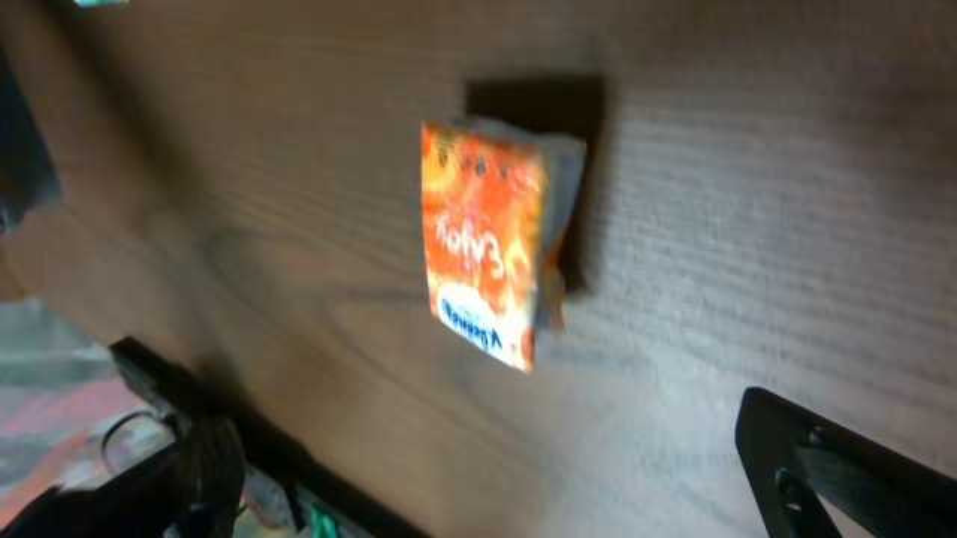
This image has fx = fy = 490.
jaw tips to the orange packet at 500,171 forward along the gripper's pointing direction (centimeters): 6
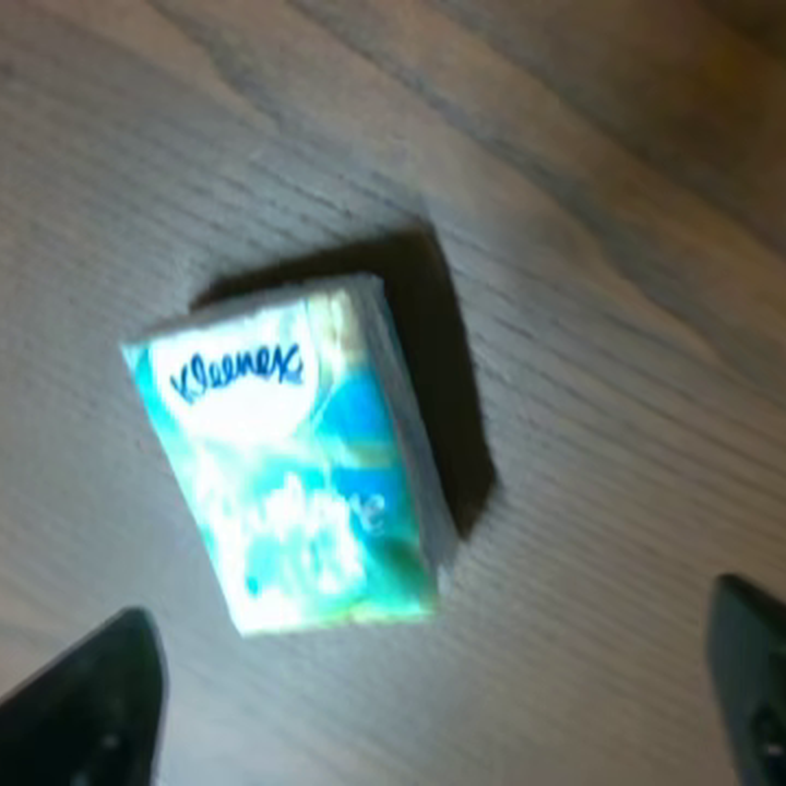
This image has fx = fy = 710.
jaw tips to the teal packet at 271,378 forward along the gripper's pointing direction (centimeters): 5
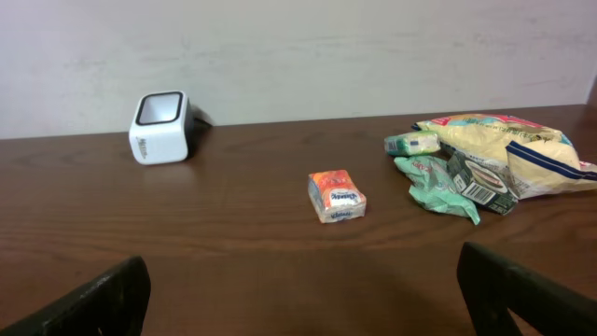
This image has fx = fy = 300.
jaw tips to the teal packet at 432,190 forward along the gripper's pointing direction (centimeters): 25
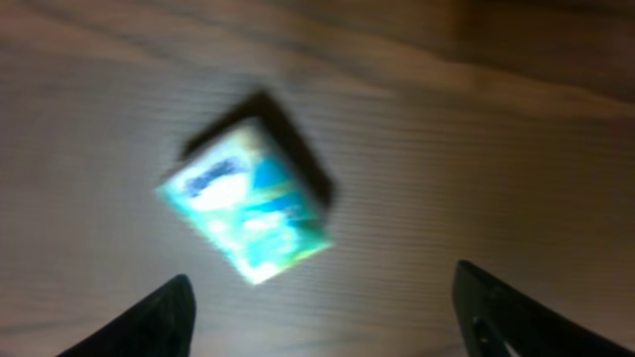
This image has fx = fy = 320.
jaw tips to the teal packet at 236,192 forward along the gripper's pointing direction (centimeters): 6
